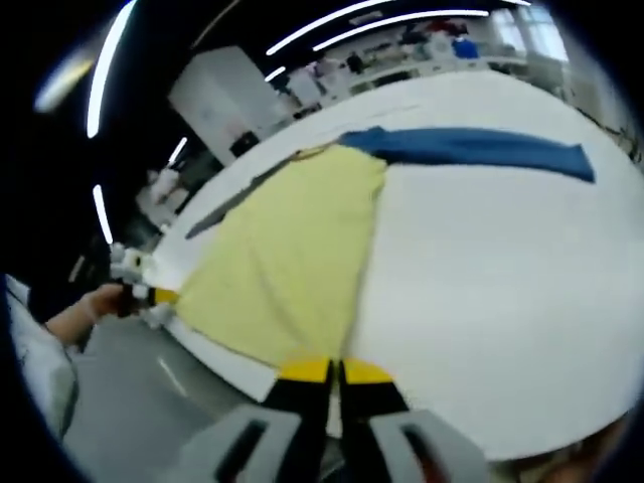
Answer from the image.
Operator: Who's closer to the camera, the point at (462,231) or the point at (374,164)?
Robot: Going with the point at (462,231).
Operator: Report the depth value at the yellow garment near (292,257).
Robot: 20.7 cm or so.
Operator: So how far away from us is the point at (304,301) in this picture?
Robot: The point at (304,301) sits about 15.7 cm away.
Operator: Now determine: the point at (340,211) or the point at (330,163), which is farther from the camera?
Robot: The point at (330,163) lies farther out.
Operator: depth of the point at (271,257)
Robot: Approximately 23.6 cm.
Operator: Any idea how far the point at (304,301) is from the point at (271,257)?
Robot: They're about 9.9 cm apart.
Operator: Camera distance of the point at (388,165)?
Robot: 24.6 cm or so.
